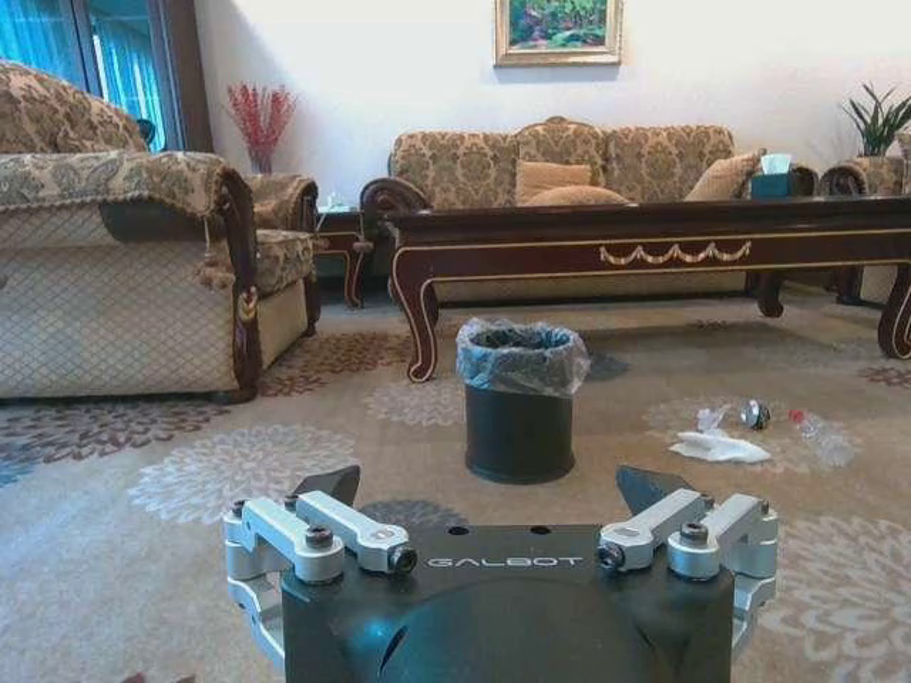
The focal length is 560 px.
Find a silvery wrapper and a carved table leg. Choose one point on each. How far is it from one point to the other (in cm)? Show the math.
Silvery wrapper: at (538, 359), depth ≈ 101.6 cm
Carved table leg: at (890, 330), depth ≈ 176.5 cm
Difference in the image plane ≈ 122.8 cm
Depth difference = 176.5 - 101.6 = 74.9 cm
Total distance = √(difference in the image plane² + depth difference²) = √(122.8² + 74.9²) = 143.8 cm
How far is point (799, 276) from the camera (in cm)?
321.2
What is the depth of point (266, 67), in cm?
345.6
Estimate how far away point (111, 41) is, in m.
3.09
